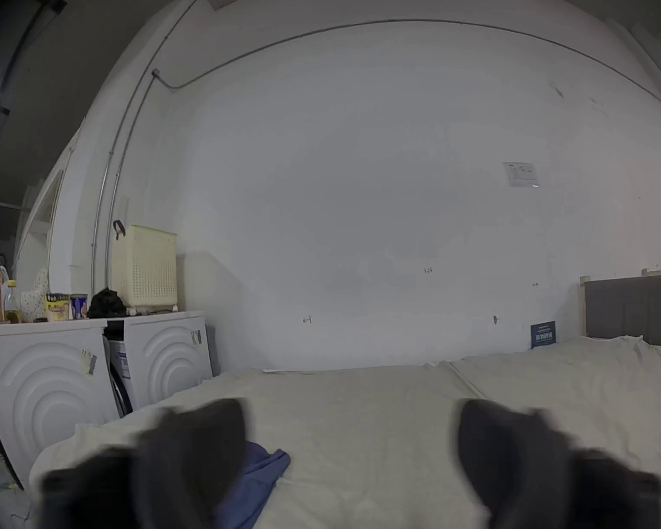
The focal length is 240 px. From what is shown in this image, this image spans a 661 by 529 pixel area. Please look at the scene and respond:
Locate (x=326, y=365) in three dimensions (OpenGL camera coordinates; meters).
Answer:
(-0.025, -0.525, -1.212)

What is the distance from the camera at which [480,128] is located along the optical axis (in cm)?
116.7

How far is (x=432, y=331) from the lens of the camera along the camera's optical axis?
43.62 inches

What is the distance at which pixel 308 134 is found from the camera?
1424 mm

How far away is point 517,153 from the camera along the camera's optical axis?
1093mm

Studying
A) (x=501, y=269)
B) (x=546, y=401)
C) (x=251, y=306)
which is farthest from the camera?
(x=251, y=306)

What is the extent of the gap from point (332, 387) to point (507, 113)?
1.883 m

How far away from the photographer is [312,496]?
0.293 meters

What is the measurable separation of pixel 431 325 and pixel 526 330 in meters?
0.547

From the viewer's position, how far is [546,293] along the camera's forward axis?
973 millimetres

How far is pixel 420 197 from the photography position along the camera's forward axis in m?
1.212

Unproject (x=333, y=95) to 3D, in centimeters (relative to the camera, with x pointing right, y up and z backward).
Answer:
(0.5, 115.7, -143.3)

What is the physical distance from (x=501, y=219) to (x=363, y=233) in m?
0.755

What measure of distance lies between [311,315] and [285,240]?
0.442 metres

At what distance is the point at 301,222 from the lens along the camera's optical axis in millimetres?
1349

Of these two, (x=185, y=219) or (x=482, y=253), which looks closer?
(x=482, y=253)

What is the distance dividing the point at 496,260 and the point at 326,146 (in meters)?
1.152

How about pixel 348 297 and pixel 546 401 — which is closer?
pixel 546 401

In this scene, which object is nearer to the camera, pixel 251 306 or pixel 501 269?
pixel 501 269

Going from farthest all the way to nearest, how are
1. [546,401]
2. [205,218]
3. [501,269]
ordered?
[205,218] → [501,269] → [546,401]

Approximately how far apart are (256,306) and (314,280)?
38.2 cm

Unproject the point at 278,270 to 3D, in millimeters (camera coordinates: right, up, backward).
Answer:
(-290, -32, -1347)

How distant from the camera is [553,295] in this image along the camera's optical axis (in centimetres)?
95.9
